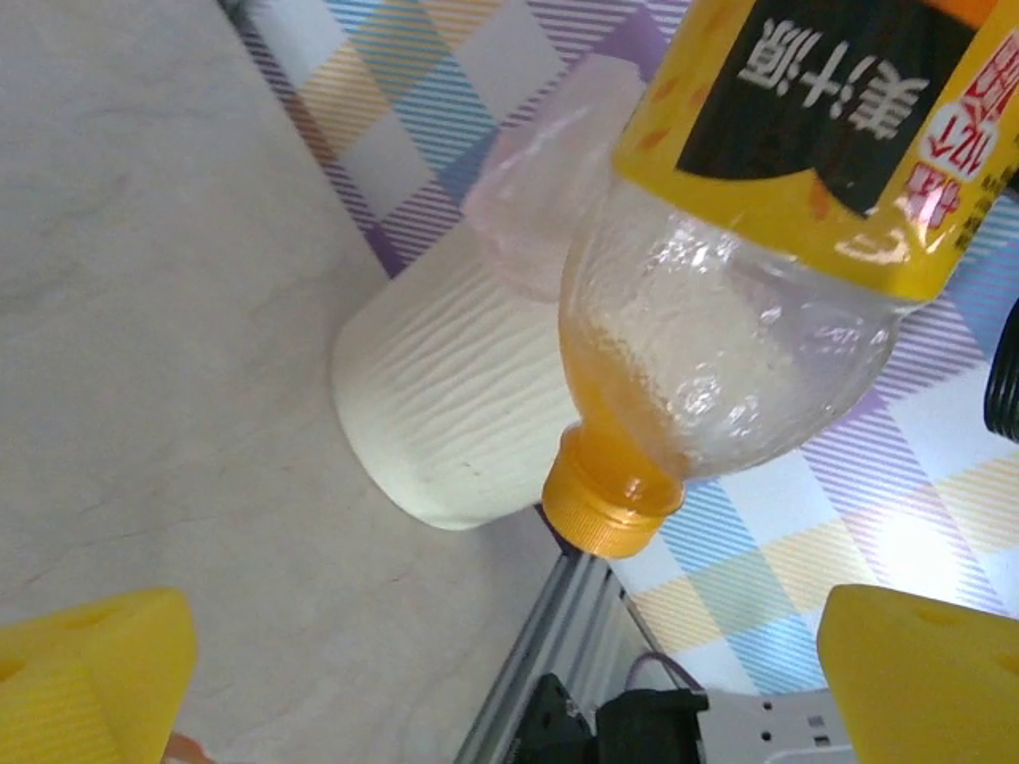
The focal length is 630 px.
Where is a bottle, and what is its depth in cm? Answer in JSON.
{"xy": [815, 155], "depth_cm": 9.3}
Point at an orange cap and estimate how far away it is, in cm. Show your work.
Pixel: (596, 524)
Edge pixels: (550, 473), (656, 531)
Size in pixels = √((656 − 550)² + (531 − 473)²) = 121 px
Physical size ≈ 2.8 cm
Distance = focal length × physical size ÷ size in pixels = 630 × 2.8 ÷ 121 = 14.6 cm
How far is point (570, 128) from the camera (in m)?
0.373
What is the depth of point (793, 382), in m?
0.113
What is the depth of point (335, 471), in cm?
45.6
